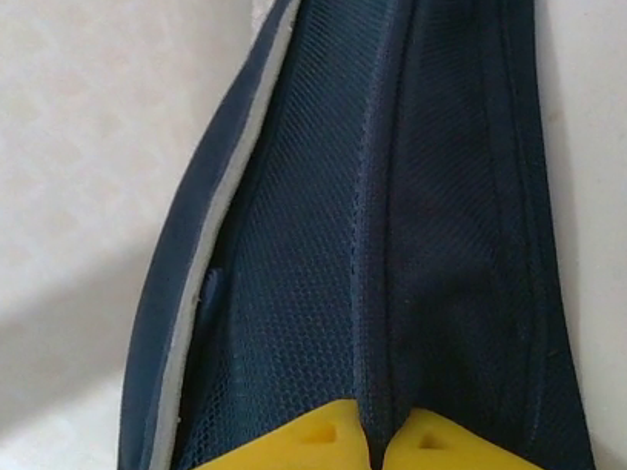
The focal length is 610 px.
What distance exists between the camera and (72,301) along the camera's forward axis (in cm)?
60.3

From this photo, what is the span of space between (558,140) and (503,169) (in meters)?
0.012

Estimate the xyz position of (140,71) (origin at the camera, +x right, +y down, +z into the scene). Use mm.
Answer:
(-176, -168, 631)

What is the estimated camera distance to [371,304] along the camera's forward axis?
93mm

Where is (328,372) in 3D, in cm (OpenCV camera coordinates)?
(0.3, 2.5, 11.2)

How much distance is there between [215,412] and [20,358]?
522mm

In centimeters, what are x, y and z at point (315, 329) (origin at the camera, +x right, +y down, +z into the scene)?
(0.1, 1.8, 11.8)

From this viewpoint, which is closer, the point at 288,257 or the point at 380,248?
the point at 380,248

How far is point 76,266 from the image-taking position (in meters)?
0.604

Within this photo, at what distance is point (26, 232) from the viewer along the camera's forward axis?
0.584 metres

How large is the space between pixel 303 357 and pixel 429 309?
1.16 inches

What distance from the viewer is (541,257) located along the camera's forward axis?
0.380 ft

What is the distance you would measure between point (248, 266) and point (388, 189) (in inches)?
1.86

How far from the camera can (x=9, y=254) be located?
577 millimetres

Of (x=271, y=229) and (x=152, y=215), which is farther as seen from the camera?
(x=152, y=215)

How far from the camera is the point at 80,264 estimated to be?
1.989 ft

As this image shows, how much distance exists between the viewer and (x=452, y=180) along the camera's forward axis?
0.112m

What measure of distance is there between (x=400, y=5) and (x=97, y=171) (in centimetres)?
54.7

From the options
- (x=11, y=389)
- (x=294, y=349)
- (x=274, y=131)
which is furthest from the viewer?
(x=11, y=389)

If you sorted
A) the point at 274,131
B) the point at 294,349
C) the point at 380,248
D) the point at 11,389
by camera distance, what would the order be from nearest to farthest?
the point at 380,248
the point at 294,349
the point at 274,131
the point at 11,389

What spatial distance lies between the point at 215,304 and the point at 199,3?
593 mm

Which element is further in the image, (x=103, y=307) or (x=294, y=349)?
(x=103, y=307)

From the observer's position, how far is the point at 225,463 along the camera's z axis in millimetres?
75
